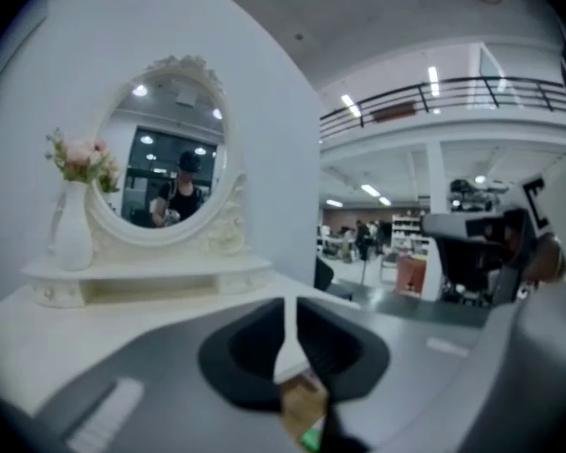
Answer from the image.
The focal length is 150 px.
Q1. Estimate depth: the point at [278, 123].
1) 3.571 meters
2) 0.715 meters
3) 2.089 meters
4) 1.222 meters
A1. 2

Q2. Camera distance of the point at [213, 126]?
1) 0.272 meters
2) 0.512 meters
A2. 2

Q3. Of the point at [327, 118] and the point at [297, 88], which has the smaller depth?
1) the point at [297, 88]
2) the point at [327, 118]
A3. 1

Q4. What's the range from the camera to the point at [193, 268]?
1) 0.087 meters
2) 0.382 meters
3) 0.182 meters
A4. 2

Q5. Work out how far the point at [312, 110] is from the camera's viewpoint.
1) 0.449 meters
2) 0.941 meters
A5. 2

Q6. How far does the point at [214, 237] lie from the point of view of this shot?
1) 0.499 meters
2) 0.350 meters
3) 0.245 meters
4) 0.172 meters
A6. 1

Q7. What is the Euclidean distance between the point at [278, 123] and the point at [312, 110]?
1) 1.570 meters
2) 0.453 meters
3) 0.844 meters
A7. 2

